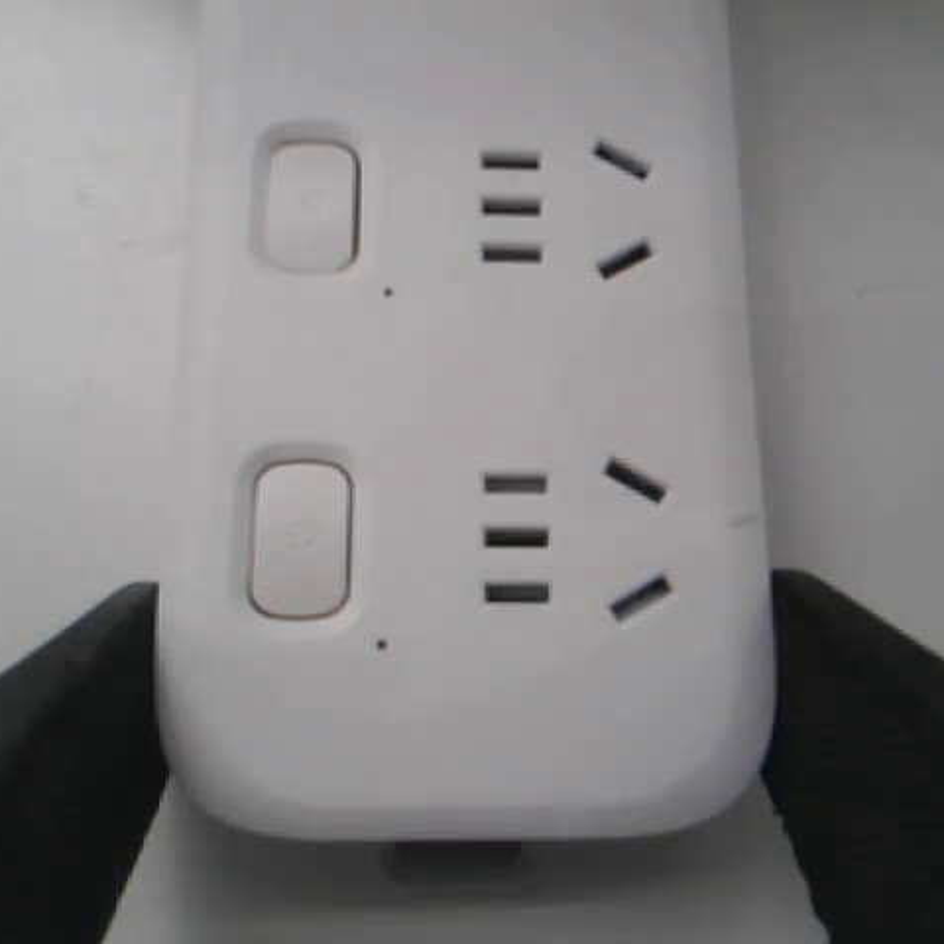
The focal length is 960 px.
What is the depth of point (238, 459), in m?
0.103
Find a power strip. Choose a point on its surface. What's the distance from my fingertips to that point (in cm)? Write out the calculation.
Where the fingertips would meet: pixel (468, 686), depth ≈ 12.0 cm
Power strip: pixel (465, 589), depth ≈ 10.1 cm
Ahead = object depth - fingertip depth = 10.1 - 12.0 = -1.9 cm
Right of the fingertips ≈ -0.1 cm
Down from the fingertips ≈ -1.5 cm
Total distance = √(ahead² + right² + down²) = √((-1.9)² + (-0.1)² + (-1.5)²) = 2.4 cm
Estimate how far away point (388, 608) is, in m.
0.100
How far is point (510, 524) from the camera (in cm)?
10.3
